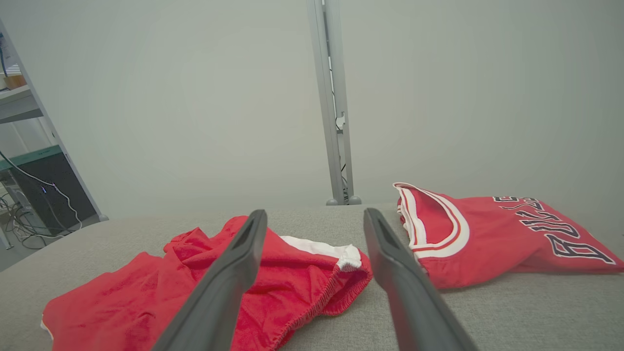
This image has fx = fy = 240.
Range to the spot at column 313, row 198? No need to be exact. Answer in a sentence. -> In this image, the depth of the spot at column 313, row 198 is roughly 77 centimetres.
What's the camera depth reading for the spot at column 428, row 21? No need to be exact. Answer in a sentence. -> From where the picture was taken, the spot at column 428, row 21 is about 55 centimetres away.
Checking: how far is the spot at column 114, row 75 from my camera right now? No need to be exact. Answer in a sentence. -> Measured from the camera, the spot at column 114, row 75 is 71 centimetres away.
